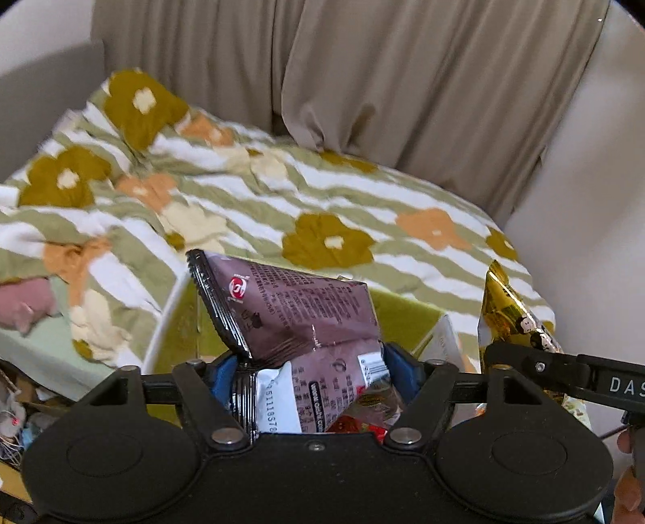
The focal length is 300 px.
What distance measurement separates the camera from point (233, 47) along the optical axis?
94.7cm

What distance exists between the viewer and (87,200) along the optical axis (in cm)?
57.0

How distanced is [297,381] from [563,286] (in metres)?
1.30

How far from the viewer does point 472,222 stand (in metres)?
1.09

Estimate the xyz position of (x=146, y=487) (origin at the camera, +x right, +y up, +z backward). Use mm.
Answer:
(-32, -41, -36)

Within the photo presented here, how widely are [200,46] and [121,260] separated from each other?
3.250ft

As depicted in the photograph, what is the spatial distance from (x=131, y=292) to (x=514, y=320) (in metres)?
0.56

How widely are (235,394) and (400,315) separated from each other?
208 millimetres

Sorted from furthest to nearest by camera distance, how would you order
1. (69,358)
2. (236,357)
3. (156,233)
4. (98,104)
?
1. (98,104)
2. (156,233)
3. (69,358)
4. (236,357)

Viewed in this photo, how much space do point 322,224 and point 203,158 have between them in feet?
1.38

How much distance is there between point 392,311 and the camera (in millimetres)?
282

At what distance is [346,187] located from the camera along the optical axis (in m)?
0.99

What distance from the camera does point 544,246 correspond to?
3.567ft

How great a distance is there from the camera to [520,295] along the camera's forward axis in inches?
34.38

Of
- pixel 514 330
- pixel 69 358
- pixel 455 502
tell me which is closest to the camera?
pixel 455 502

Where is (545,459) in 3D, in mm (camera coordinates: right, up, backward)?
(48, -41, -40)

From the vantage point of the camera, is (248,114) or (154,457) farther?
(248,114)

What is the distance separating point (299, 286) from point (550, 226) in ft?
4.61

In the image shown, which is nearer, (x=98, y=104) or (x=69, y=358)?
(x=69, y=358)

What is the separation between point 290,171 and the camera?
94.2cm

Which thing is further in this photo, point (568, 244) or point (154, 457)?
point (568, 244)

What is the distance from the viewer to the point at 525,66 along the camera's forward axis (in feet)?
2.85

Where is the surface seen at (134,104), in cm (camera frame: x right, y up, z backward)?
(-57.9, 50.5, -71.2)
